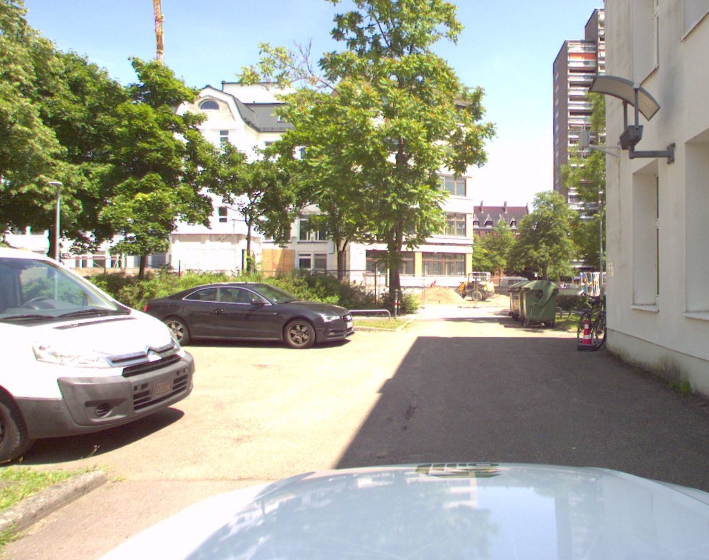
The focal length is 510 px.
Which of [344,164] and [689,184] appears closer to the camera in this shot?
[689,184]

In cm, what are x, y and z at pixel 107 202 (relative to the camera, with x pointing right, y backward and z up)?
(-975, -2316, 316)

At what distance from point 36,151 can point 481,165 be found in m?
16.6

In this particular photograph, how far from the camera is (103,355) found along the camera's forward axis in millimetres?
5016

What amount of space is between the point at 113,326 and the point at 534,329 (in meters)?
11.8

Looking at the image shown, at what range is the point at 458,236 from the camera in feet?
171

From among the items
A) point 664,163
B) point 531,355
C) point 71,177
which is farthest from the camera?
point 71,177

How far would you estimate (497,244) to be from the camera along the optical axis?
2749 inches

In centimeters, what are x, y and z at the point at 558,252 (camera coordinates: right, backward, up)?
(2497, -5793, 324)

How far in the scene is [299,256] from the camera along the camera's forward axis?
2197 inches

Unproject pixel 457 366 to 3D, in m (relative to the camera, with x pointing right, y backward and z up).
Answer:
(1.79, -8.40, -1.45)

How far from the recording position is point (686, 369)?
597 centimetres

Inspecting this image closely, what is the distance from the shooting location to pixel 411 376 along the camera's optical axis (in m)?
7.76

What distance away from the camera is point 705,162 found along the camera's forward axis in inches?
236

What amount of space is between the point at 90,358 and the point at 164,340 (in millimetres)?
798

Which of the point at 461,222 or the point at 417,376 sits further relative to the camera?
the point at 461,222

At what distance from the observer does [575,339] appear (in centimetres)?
1166

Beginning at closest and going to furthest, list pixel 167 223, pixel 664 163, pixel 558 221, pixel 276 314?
pixel 664 163 < pixel 276 314 < pixel 167 223 < pixel 558 221

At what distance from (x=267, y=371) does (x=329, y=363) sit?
3.60ft

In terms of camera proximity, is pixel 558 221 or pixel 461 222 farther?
pixel 558 221

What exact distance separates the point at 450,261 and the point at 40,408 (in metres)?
49.1

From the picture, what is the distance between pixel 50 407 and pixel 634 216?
8225 mm

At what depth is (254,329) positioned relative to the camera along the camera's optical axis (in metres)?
11.3
